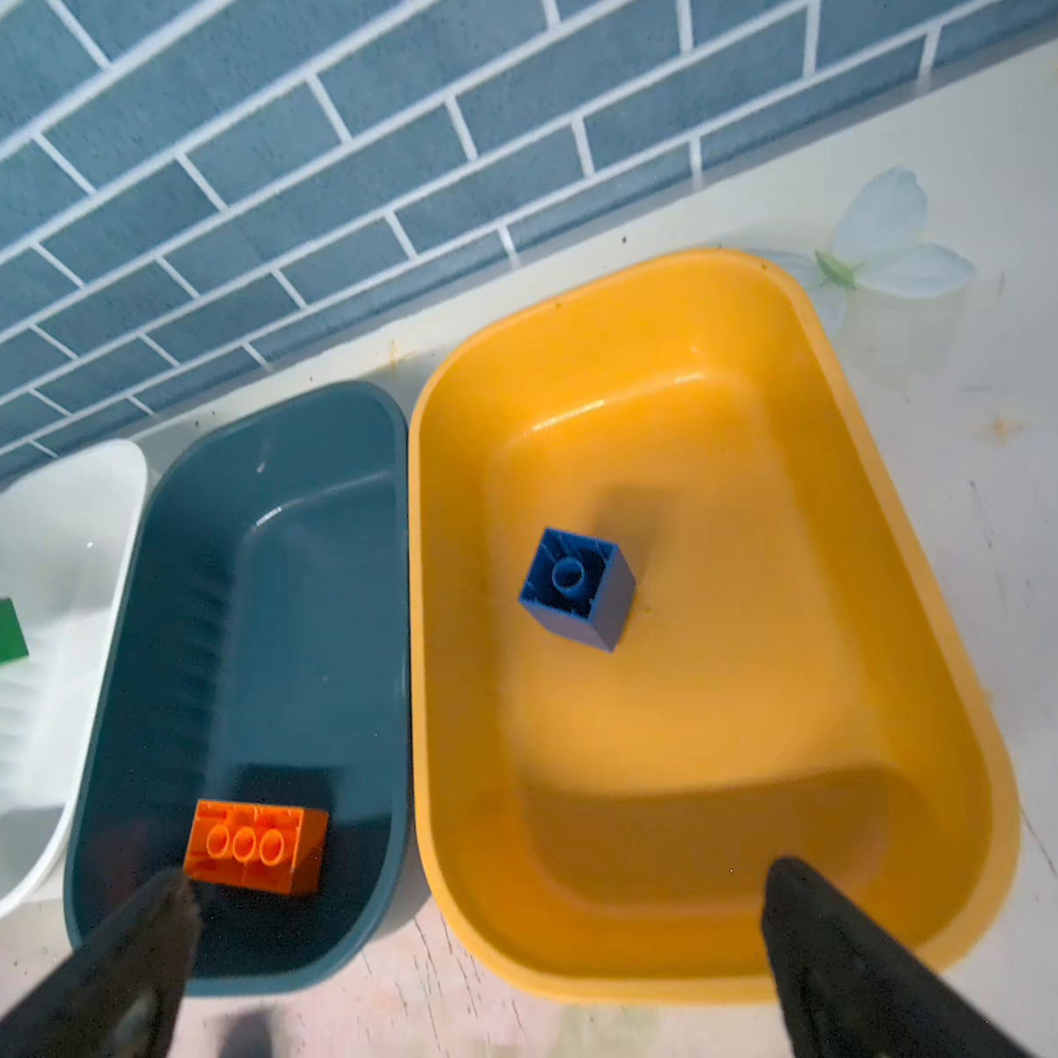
(1) The yellow tub is how far from the camera? (Unit: mm)
Solution: approximately 296 mm
(2) Check whether the width of the yellow tub is under 200 mm.
Solution: yes
(3) Let me know the length of the yellow tub. (Unit: mm)
Solution: approximately 244 mm
(4) What is the distance between the camera and the blue block @ (577, 589)? (Unit: mm)
Solution: approximately 235 mm
